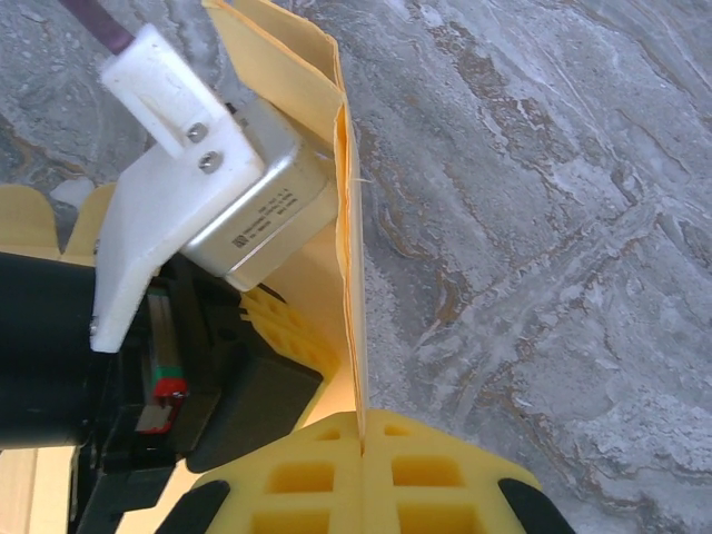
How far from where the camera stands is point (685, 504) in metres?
0.239

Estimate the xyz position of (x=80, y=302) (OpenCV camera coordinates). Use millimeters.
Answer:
(-77, 10, 120)

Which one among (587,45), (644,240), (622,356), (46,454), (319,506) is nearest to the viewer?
(319,506)

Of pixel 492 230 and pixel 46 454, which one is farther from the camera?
pixel 492 230

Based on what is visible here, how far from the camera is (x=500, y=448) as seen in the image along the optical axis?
0.743 feet

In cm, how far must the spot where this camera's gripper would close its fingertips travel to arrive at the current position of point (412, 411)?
13.7

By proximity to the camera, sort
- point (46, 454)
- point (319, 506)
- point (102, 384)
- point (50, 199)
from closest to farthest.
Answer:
point (319, 506) < point (102, 384) < point (46, 454) < point (50, 199)

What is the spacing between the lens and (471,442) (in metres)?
0.224

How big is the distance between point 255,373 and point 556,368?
18.3 cm

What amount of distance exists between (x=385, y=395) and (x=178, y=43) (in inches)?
8.81

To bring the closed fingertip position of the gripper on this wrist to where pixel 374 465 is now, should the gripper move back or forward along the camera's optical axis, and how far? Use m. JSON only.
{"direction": "back", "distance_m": 0.025}

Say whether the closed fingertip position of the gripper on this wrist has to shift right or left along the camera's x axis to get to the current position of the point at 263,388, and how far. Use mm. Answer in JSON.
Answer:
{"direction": "left", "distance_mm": 30}

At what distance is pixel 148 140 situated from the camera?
0.227 metres

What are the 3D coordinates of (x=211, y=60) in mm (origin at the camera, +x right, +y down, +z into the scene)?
(-82, -117, 244)

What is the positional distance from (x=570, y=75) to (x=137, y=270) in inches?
11.85

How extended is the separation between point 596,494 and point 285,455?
0.755ft

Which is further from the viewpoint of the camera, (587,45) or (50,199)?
(587,45)

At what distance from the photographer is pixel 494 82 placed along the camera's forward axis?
27.7 centimetres

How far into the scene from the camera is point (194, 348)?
120 millimetres

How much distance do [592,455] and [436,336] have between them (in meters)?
0.108

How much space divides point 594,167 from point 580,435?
0.541 feet

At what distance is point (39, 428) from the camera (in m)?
0.113

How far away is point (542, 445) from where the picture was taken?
231 mm

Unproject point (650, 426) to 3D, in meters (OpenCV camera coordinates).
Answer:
(0.167, 0.091, 0.245)

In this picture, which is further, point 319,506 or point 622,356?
point 622,356

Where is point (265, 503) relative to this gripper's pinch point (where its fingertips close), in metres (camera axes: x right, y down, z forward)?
(-0.014, -0.003, -0.034)

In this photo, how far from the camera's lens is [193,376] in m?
0.112
